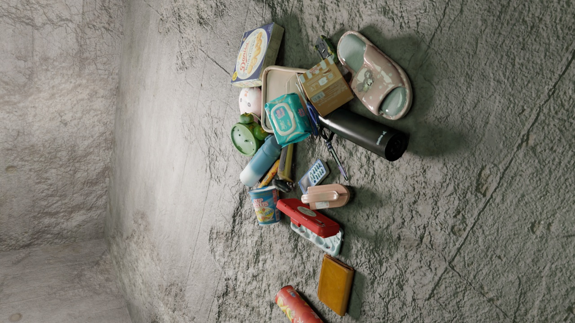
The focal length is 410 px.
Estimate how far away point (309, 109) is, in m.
1.036
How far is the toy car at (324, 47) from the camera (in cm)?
105.9
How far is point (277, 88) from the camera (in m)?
1.091
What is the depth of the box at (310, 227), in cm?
111.4
